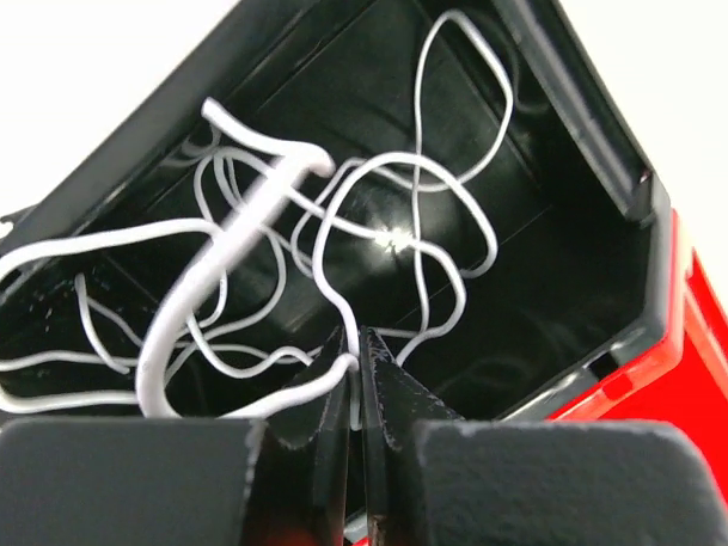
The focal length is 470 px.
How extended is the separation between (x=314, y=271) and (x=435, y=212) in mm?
51

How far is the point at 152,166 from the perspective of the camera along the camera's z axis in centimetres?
9.8

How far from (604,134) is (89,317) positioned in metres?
0.159

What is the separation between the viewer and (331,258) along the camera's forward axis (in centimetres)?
18.3

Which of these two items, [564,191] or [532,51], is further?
[564,191]

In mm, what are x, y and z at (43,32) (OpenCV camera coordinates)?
(-104, -78, 151)

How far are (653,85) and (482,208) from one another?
7.4cm

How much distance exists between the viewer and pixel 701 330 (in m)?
0.161

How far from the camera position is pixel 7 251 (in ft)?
0.322

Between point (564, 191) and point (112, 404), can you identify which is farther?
point (564, 191)

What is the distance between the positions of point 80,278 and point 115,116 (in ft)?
0.200

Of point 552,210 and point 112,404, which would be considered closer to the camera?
point 112,404

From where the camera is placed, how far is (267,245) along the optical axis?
180 mm

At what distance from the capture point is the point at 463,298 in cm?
17.6

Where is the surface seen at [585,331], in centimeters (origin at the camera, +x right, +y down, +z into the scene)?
(6.0, 1.6, 12.6)

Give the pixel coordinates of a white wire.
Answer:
[244,228]

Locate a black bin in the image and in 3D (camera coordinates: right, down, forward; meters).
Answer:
(550,228), at (0.069, -0.016, 0.173)

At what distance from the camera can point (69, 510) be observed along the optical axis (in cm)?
2.9

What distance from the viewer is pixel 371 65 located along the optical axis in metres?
0.159
